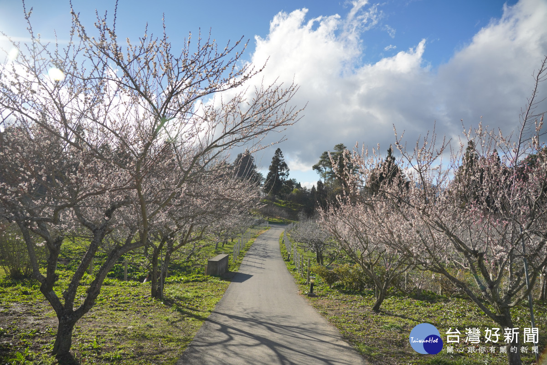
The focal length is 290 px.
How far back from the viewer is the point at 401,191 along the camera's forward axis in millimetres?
8633

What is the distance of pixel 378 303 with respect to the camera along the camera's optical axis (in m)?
8.99

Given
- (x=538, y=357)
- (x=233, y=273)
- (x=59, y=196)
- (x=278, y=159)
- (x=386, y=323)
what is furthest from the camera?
(x=278, y=159)

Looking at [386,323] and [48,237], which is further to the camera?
[386,323]

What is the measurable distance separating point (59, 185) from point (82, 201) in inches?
31.5

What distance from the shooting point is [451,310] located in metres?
9.38

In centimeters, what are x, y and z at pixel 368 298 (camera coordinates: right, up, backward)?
(362, -442, -1108)

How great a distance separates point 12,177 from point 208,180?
4736 millimetres

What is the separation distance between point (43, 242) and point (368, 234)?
7.52 meters

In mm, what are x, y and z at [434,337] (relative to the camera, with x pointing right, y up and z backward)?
(3725, -3578, -6695)

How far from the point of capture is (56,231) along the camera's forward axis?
9.53 m

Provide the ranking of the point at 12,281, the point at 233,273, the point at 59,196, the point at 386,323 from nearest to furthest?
the point at 59,196
the point at 386,323
the point at 12,281
the point at 233,273

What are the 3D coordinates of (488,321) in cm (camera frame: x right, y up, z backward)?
(603, -389, -812)

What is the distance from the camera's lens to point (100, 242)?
4.75 meters

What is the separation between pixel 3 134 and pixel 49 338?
150 inches

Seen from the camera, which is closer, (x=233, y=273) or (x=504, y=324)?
(x=504, y=324)

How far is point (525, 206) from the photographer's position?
538 centimetres

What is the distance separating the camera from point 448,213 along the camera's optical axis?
21.7 feet

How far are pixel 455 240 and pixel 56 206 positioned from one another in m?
6.07

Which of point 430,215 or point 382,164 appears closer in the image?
point 430,215

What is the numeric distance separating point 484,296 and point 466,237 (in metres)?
12.6

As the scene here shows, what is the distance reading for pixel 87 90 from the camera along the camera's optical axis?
4.40 m

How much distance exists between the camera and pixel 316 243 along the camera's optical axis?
18156 millimetres
